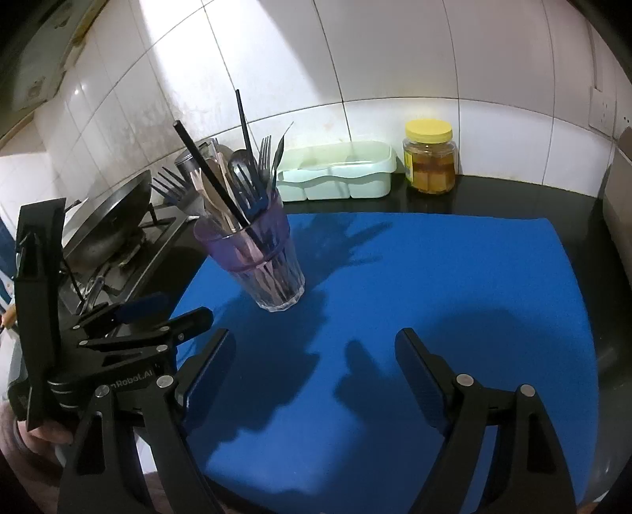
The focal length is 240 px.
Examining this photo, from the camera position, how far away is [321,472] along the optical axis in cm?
15.2

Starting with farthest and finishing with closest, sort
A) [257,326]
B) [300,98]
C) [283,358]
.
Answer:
[300,98], [257,326], [283,358]

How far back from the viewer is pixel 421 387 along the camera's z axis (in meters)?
0.078

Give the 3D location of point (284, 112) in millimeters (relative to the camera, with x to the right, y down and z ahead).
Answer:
(-60, -285, 388)

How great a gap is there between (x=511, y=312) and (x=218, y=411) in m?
0.331

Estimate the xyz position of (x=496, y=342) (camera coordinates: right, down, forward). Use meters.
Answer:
(0.178, 0.077, 0.184)

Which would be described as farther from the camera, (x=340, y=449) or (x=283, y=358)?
(x=283, y=358)

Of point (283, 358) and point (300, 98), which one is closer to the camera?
point (283, 358)

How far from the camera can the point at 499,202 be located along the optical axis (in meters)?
0.307

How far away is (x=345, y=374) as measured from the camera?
0.212 metres

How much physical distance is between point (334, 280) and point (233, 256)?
0.131 meters

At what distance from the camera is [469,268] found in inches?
9.76

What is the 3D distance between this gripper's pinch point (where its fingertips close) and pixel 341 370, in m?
0.109

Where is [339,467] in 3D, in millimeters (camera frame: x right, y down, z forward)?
(19, 172, 153)

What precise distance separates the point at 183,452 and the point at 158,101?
0.669 meters

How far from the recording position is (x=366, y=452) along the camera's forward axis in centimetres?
15.8

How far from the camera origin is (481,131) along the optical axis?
29.9 centimetres

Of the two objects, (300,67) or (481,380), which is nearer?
(481,380)

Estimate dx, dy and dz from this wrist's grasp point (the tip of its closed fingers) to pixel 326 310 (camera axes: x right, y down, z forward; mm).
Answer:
(9, 13, 136)

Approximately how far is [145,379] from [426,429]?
20.9 centimetres

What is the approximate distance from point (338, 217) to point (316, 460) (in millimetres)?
320

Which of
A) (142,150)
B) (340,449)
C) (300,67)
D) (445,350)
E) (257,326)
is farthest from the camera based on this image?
(142,150)

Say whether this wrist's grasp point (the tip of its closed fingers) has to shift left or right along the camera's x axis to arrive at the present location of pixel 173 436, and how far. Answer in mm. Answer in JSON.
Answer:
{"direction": "left", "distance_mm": 39}

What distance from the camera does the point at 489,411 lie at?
2.13 inches

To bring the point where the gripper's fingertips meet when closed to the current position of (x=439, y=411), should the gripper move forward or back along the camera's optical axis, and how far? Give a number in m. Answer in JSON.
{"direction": "back", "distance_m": 0.067}

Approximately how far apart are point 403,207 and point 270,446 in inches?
14.03

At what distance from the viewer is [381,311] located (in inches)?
9.69
